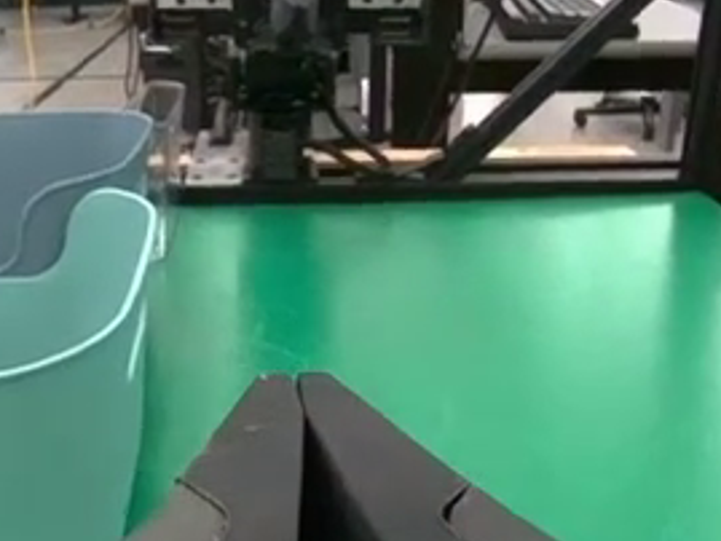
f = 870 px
Operator: Which one is more in the foreground, the spot at pixel (6,440) or the spot at pixel (170,526)?
Robot: That's the spot at pixel (170,526).
Operator: Are the camera and the spot at pixel (475,445) separated by more than 99 centimeters?
Robot: Nope.
Operator: Compute the depth of the spot at pixel (387,381) in camera coordinates.
Robot: Close to 50.6 centimeters.
Operator: Of the spot at pixel (542,49) and the spot at pixel (97,186), which lies nearer to the camera?
Robot: The spot at pixel (97,186) is closest.
